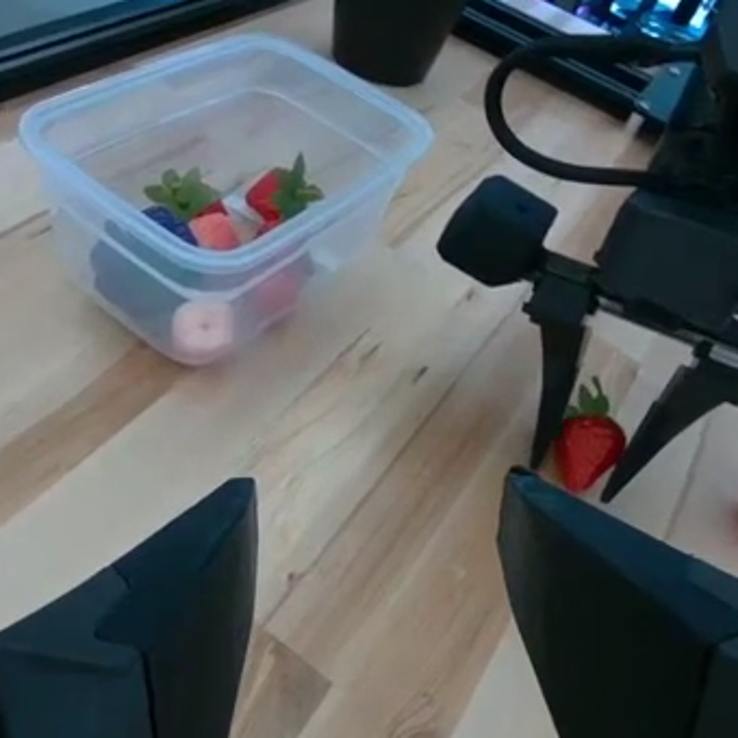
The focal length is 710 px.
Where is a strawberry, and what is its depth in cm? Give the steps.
Pixel: (589, 448)
Edges: (554, 450), (615, 422)
Size in the image = √((615 - 554)² + (450 - 422)²) = 67 px
Real size ≈ 3.0 cm
Depth = focal length × real size / size in the image = 710 × 3.0 / 67 = 31.8 cm
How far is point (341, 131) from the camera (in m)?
0.376
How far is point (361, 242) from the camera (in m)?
0.374
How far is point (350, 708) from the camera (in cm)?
24.5
